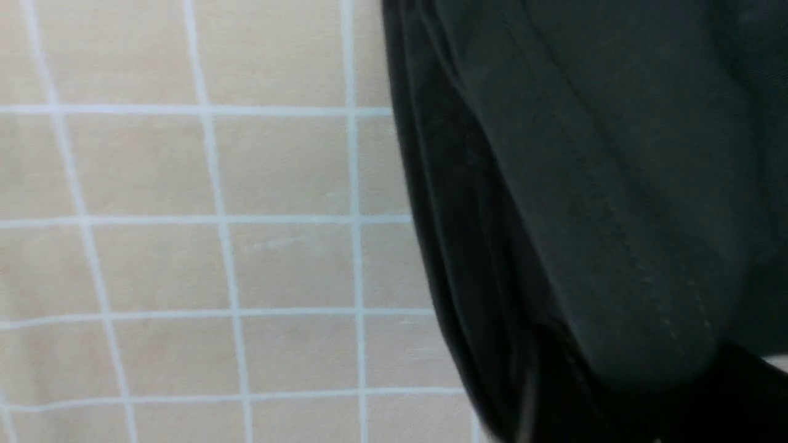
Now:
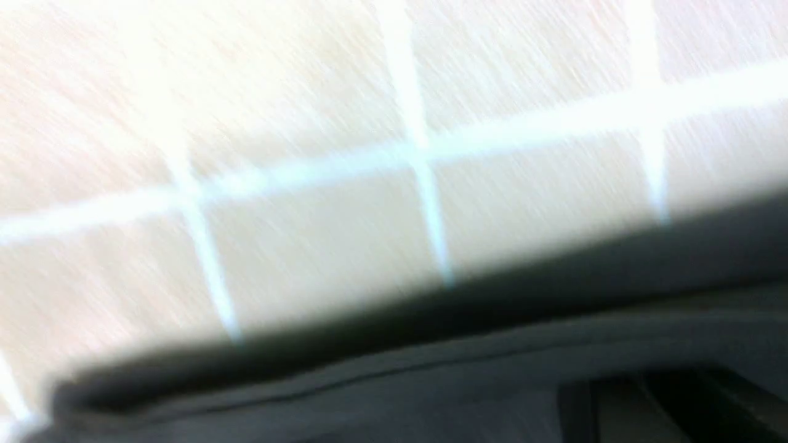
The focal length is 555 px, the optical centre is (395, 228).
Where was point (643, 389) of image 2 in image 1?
on the gripper
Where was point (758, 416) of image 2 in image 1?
on the gripper
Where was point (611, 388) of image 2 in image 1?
on the gripper
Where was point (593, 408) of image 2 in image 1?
on the gripper
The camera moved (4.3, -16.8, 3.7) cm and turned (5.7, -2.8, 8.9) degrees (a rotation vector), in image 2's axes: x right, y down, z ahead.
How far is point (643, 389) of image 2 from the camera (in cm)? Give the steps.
Same point in image 1: it moves with the camera, so can't triangulate
Estimated depth ≈ 9.2 cm
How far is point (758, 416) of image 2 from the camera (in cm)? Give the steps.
Same point in image 1: it moves with the camera, so can't triangulate
Estimated depth ≈ 8.5 cm
